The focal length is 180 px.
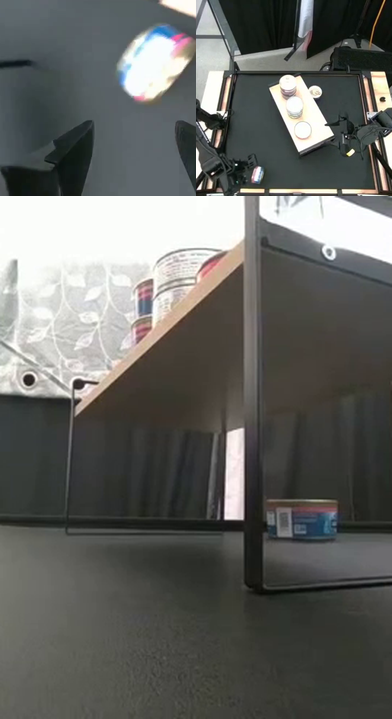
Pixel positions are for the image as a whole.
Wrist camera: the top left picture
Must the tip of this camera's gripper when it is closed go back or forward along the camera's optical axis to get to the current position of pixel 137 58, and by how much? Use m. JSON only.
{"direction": "forward", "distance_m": 0.058}

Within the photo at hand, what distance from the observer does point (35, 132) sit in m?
0.369

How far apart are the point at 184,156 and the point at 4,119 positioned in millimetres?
398

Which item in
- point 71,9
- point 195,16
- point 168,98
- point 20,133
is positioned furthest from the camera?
point 20,133

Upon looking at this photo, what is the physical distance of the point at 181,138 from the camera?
0.094 meters

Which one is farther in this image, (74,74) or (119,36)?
(74,74)

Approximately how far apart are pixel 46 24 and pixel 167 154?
0.282 meters

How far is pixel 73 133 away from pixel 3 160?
428mm

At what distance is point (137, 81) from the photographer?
0.170m

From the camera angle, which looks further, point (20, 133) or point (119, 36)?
point (20, 133)

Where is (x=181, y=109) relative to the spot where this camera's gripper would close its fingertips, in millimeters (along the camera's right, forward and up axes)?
(91, 122, 5)

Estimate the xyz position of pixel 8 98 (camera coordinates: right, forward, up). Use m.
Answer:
(-0.179, 0.381, -0.002)

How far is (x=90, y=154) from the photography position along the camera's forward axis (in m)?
0.095

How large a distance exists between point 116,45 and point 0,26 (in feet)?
0.766

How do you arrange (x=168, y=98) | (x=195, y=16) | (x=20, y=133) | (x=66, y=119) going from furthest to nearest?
(x=20, y=133)
(x=66, y=119)
(x=168, y=98)
(x=195, y=16)

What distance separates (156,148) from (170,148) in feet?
0.069

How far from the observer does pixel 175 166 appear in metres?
0.250

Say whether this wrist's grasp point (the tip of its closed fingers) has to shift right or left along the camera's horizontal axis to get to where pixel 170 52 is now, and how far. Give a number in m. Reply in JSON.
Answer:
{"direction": "right", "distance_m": 0.043}

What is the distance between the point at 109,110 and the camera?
0.922 ft

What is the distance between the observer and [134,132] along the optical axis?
269mm

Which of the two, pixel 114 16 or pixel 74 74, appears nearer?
pixel 114 16

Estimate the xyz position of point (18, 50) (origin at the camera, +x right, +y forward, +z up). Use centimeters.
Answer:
(-14.4, 34.1, 8.6)

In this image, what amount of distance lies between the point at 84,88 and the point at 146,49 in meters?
0.151

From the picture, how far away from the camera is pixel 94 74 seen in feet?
0.918

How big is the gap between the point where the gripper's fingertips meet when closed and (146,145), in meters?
0.174

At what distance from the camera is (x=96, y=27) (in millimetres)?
262

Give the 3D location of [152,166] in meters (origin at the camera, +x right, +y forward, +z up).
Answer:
(0.086, 0.267, -0.108)
